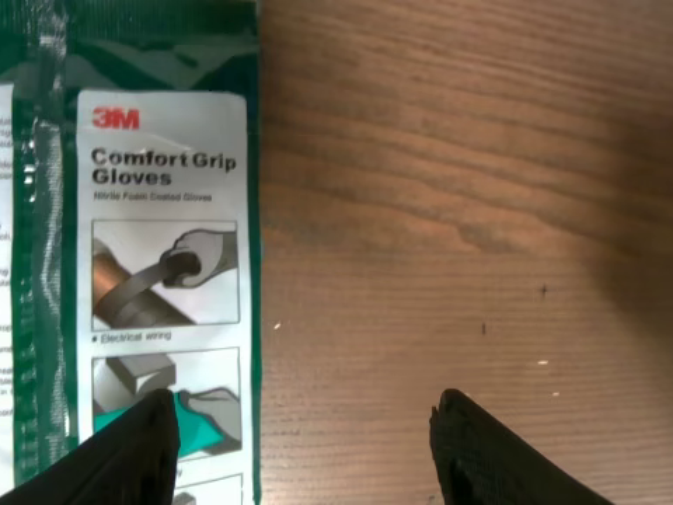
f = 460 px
* **the point at (428, 52) range from camera (cm):** 21
* **the point at (547, 410) camera range (cm):** 23
* **the point at (422, 39) depth from viewpoint (cm):** 21
* **the point at (403, 37) observed depth (cm):** 21
* **spatial distance the point at (656, 424) to the point at (58, 324) (cm):** 29
* **depth of the point at (58, 324) (cm):** 15
